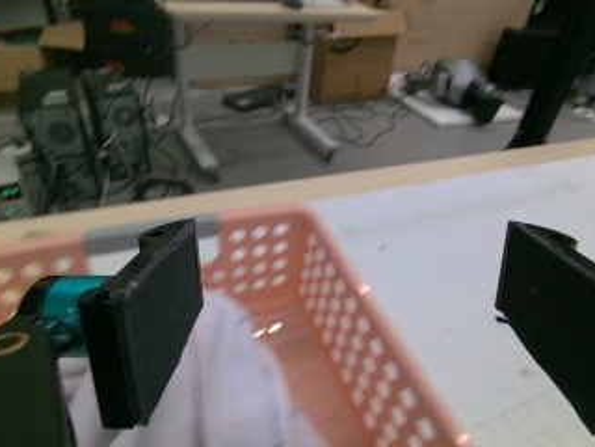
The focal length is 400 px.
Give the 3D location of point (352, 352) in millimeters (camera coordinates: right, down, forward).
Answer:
(33, 77, 239)

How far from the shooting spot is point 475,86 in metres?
2.385

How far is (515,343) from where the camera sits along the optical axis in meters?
0.304

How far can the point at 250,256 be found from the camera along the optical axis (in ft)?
0.974

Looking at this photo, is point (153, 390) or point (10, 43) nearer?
point (153, 390)

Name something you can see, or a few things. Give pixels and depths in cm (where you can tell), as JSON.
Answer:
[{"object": "basket wall", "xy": [326, 308], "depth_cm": 26.8}, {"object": "cloth", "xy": [227, 392]}]

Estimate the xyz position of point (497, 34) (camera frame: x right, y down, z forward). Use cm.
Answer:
(151.3, -142.9, 297.5)

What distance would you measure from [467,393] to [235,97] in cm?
220.3

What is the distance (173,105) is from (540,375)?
214.3 cm

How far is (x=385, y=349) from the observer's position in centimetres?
20.2

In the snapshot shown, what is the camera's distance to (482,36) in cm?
292.7

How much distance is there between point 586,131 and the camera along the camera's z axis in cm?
249.5

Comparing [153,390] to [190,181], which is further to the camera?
[190,181]

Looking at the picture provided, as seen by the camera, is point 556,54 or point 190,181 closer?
point 556,54

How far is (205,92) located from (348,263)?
2354 mm

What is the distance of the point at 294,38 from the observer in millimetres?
2096

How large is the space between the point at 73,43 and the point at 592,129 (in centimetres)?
306.8

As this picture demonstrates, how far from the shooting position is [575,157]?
2.084ft
